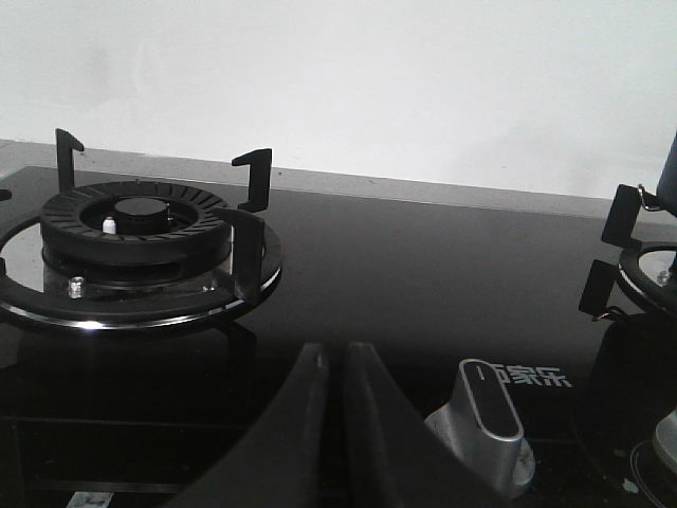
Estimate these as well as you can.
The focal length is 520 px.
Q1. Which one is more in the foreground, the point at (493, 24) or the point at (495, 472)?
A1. the point at (495, 472)

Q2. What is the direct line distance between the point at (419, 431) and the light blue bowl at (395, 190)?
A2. not found

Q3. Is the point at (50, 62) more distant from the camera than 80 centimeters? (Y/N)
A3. N

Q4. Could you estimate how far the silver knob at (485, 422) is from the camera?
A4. 17.6 centimeters

